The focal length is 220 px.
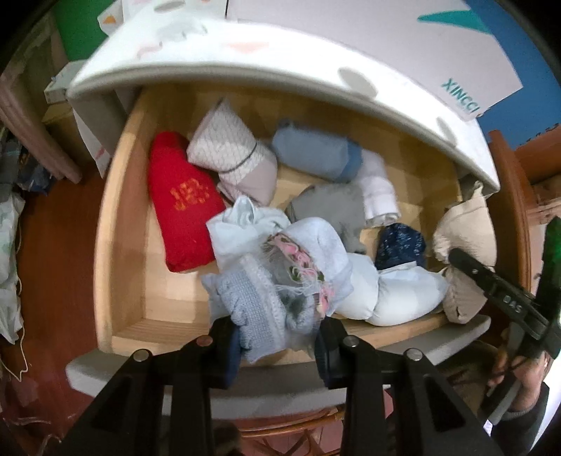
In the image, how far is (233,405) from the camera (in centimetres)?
9.5

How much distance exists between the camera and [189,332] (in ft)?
0.55

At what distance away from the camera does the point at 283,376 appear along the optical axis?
0.13 metres

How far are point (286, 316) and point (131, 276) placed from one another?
154mm

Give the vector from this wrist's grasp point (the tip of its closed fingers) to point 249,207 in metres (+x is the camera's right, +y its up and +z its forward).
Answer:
(-0.023, 0.063, 0.045)

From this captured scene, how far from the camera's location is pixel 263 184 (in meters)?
0.20

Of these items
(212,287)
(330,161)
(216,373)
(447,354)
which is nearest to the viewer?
(216,373)

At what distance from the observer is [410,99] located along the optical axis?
0.13m

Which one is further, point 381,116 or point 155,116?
point 155,116

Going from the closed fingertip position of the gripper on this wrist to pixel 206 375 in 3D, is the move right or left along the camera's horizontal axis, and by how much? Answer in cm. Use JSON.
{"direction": "left", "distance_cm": 2.5}

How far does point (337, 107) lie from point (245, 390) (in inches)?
14.51

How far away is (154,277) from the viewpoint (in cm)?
19.8

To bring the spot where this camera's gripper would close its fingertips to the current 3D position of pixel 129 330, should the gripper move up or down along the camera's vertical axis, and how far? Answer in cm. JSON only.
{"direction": "down", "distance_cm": 4.0}

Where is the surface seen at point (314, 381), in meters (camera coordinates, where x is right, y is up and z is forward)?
(0.024, -0.092, 0.120)

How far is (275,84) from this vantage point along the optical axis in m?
0.11

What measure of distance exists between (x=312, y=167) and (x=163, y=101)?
187 mm

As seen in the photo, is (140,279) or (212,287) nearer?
(212,287)

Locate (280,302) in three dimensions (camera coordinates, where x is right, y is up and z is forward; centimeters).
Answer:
(0.1, -2.7, 9.4)

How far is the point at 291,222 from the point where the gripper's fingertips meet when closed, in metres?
0.10

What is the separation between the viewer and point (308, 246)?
0.376ft

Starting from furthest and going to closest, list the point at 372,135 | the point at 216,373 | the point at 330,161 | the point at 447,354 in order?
the point at 372,135
the point at 330,161
the point at 447,354
the point at 216,373

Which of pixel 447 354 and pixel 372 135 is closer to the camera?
pixel 447 354

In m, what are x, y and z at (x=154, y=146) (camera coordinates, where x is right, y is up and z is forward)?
(-0.118, 0.091, 0.168)

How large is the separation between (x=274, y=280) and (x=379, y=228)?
228mm

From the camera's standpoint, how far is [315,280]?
9.9 centimetres

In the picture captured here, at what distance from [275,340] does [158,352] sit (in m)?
0.10

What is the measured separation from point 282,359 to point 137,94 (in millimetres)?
278
